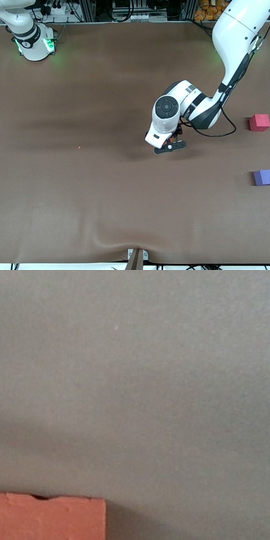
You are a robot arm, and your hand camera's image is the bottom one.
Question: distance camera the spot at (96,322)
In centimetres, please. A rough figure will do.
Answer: 18 cm

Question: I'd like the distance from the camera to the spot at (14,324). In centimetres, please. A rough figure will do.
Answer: 17 cm

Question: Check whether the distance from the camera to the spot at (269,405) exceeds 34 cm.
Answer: no

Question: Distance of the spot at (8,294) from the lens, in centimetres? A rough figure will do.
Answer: 17 cm

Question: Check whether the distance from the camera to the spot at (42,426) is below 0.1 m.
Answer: no

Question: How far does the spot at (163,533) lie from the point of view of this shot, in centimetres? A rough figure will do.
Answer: 19 cm

